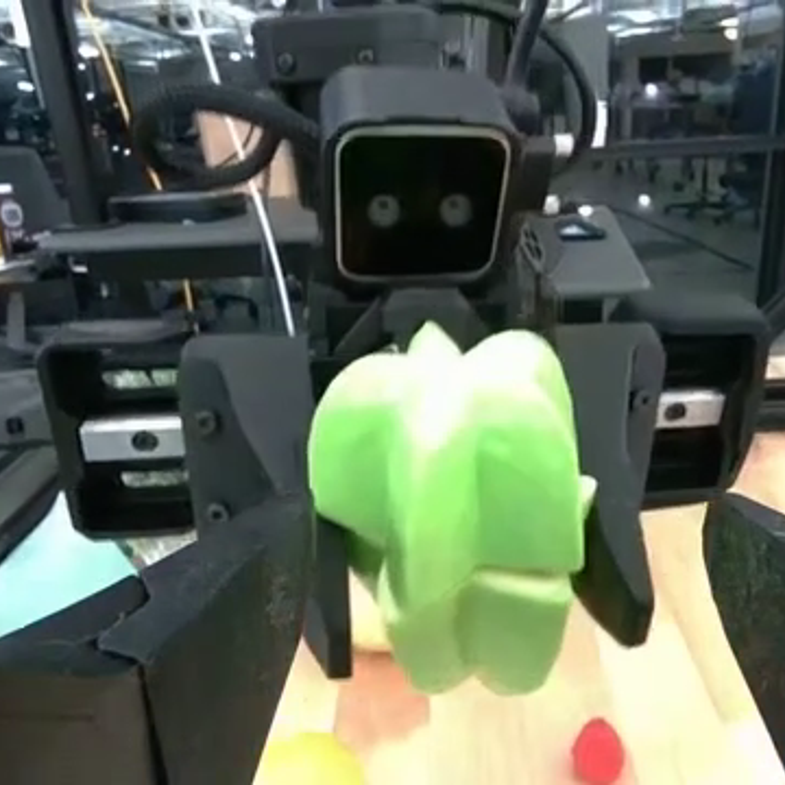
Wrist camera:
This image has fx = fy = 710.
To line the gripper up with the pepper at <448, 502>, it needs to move 1.0 centimetres to the left.
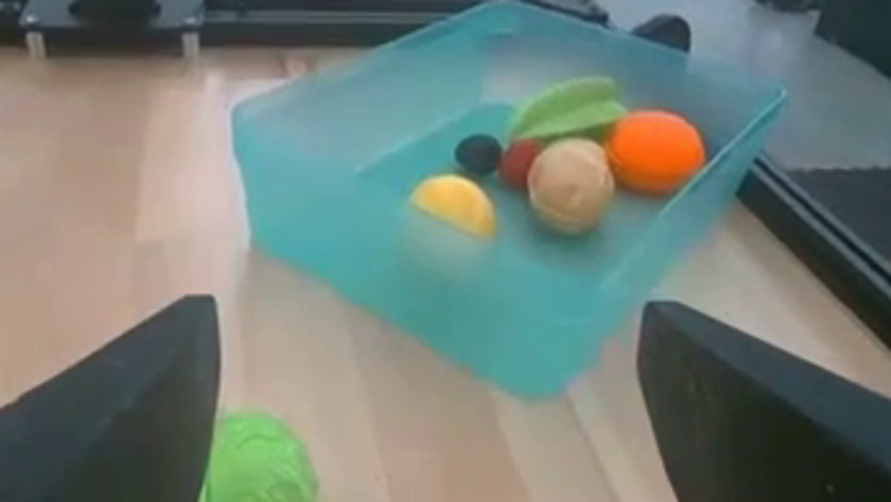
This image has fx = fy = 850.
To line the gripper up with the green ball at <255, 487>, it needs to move 3.9 centimetres to the left.
